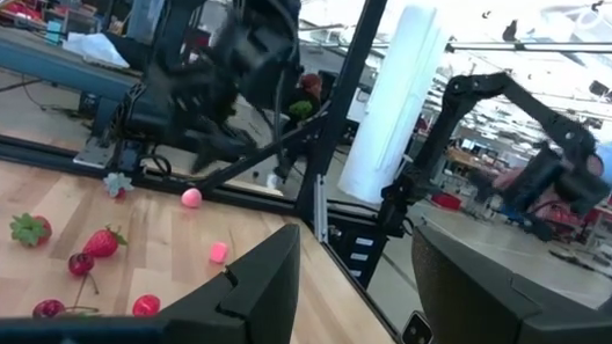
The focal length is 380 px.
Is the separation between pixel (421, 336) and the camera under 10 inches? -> No.
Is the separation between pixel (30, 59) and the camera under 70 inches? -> Yes.
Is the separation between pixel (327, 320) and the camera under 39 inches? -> Yes.
